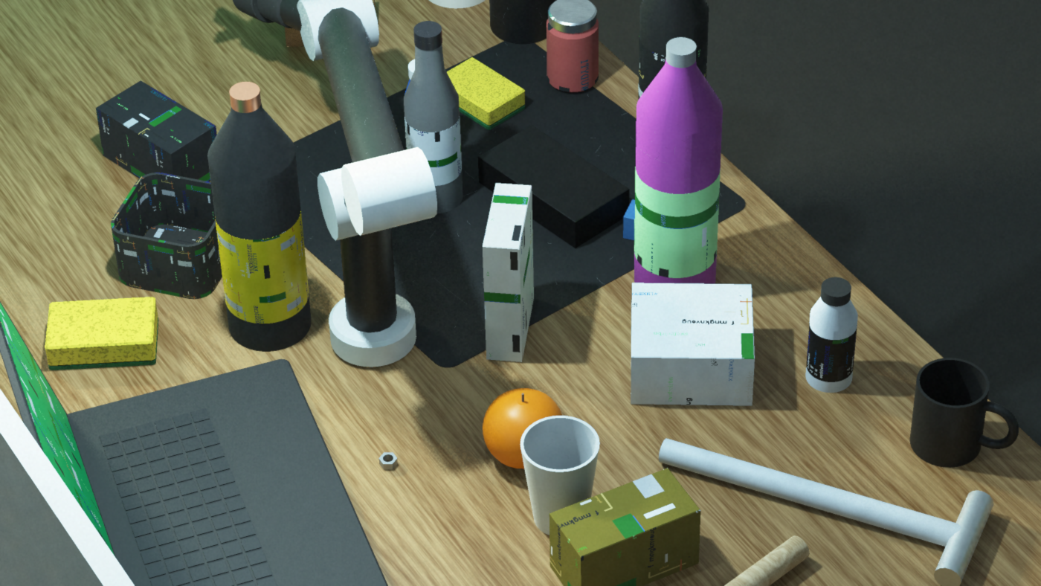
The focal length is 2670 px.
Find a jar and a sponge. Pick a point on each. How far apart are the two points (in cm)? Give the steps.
Jar: pixel (572, 45), depth ~ 307.1 cm
Sponge: pixel (485, 94), depth ~ 307.8 cm
Offset across the image ~ 11.4 cm
Depth offset = 307.8 - 307.1 = 0.7 cm
Total distance = sqrt(offset across the image**2 + depth offset**2) = sqrt(11.4**2 + 0.7**2) = 11.4 cm
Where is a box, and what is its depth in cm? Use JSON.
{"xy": [557, 185], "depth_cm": 293.7}
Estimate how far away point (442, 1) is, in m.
3.252
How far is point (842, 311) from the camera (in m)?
2.680
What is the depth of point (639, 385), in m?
2.717
